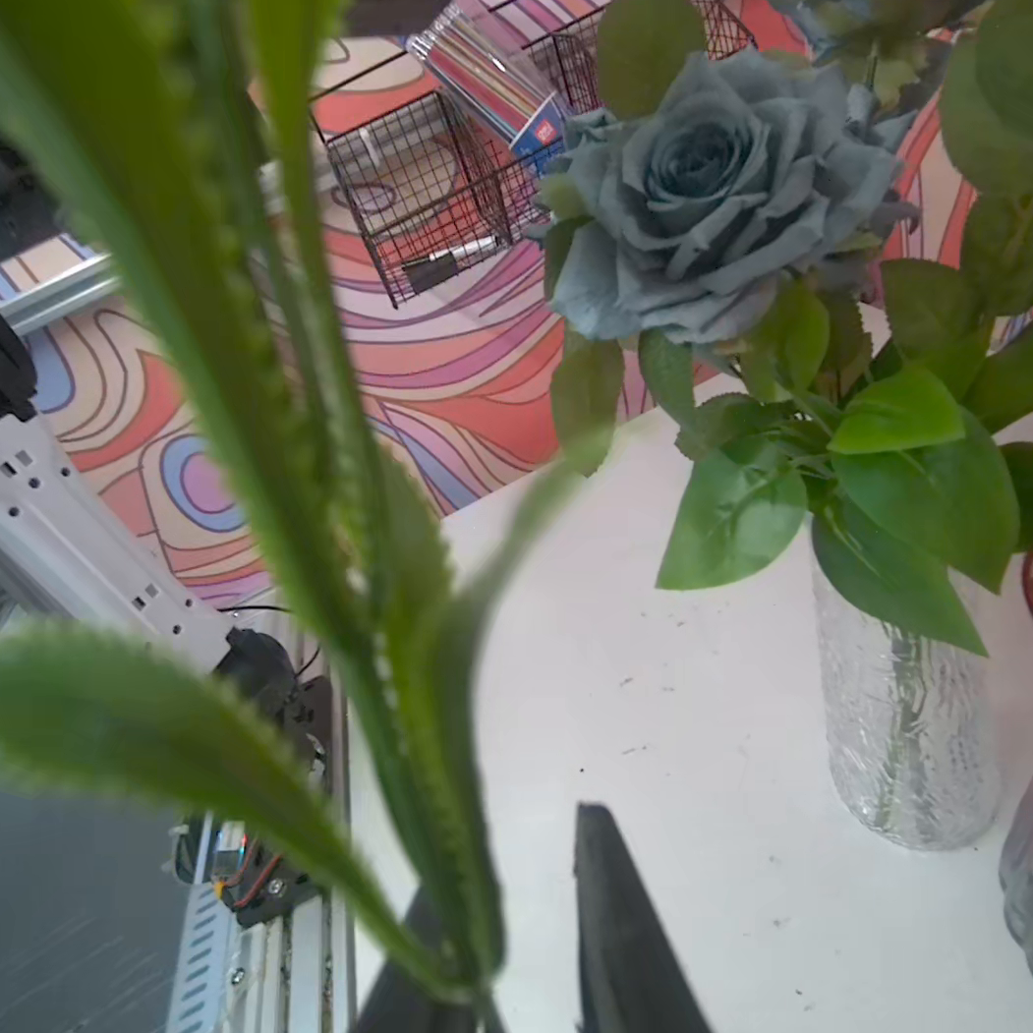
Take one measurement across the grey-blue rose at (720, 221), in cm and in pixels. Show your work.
Real size ≈ 7.2 cm
Edge pixels: (664, 95), (762, 315)
Apparent size = sqrt((762 - 664)^2 + (315 - 95)^2) = 241 px
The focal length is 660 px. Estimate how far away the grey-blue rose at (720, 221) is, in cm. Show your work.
Depth = focal length * real size / apparent size = 660 * 7.2 / 241 = 19.7 cm
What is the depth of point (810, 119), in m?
0.19
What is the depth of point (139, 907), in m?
0.51
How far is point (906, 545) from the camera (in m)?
0.19
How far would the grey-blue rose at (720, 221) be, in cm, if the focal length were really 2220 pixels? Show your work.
Depth = focal length * real size / apparent size = 2220 * 7.2 / 241 = 66.3 cm
